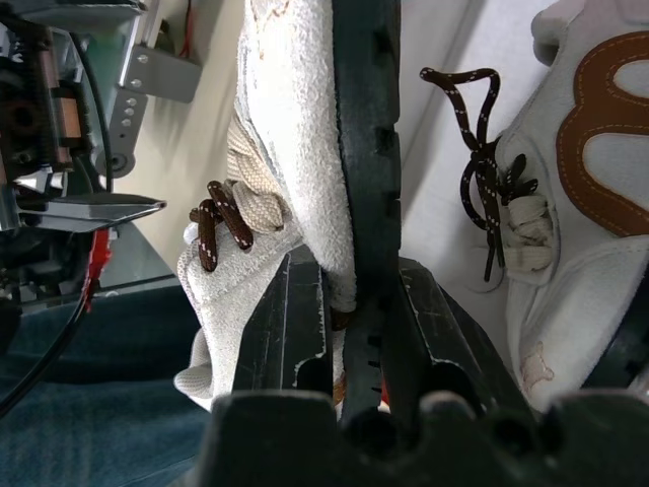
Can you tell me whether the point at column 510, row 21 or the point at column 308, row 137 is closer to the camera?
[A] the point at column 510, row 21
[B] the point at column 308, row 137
B

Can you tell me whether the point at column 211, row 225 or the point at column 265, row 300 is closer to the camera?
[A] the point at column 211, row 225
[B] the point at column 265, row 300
B

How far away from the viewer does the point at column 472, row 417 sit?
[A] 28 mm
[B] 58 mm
B

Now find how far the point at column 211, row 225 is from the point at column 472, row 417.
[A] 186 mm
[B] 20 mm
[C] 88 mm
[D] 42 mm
C

